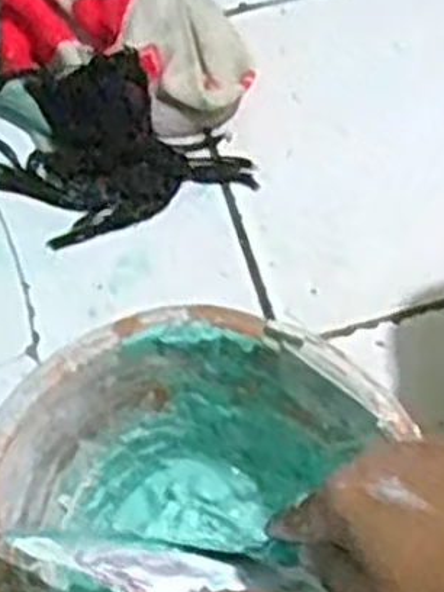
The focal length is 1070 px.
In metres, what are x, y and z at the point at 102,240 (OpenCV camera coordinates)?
(-0.092, -0.043, 0.817)

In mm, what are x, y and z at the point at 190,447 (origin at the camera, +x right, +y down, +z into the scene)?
(-21, 101, 713)

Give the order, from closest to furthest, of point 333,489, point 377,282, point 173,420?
point 333,489 < point 173,420 < point 377,282

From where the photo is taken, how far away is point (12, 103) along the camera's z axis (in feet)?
2.782

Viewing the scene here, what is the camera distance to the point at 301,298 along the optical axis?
790mm

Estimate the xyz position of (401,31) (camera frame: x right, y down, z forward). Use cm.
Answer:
(14.7, -21.7, 87.5)

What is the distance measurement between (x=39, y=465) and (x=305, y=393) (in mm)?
159

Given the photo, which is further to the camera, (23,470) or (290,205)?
(290,205)

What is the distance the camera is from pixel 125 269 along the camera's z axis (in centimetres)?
80.8

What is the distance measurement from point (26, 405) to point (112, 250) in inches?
9.46

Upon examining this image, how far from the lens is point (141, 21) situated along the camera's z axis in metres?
0.832

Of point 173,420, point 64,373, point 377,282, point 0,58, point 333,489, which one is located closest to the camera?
point 333,489

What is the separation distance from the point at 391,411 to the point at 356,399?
2.0 centimetres

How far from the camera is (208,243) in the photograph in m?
0.806

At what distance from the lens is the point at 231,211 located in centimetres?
81.2

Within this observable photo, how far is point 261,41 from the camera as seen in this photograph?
0.870m

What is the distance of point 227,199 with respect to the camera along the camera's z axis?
32.04 inches

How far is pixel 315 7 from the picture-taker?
895mm

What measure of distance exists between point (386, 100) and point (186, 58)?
16.4 centimetres

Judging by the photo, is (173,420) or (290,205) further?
(290,205)

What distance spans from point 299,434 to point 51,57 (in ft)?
1.230

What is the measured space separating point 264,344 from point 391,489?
0.196m

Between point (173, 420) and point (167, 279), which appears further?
point (167, 279)
